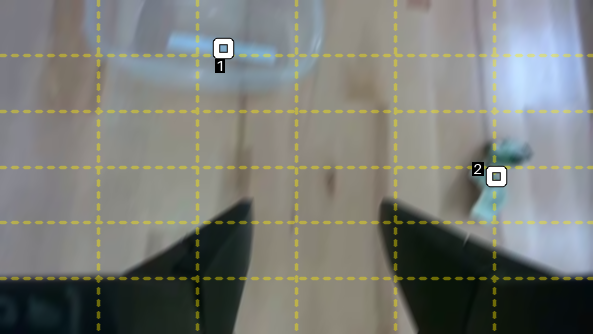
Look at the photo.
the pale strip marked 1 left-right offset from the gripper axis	6.5 cm left
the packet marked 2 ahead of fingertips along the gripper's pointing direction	12.9 cm
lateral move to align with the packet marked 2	15.3 cm right
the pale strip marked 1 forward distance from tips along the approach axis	15.6 cm
